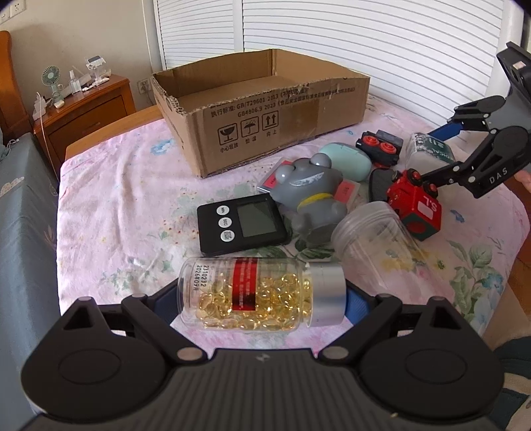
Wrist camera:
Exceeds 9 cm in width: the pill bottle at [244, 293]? no
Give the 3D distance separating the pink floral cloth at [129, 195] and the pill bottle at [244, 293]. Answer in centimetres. Somewhere around 18.8 cm.
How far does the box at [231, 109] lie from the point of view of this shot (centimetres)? It's 20.8 cm away.
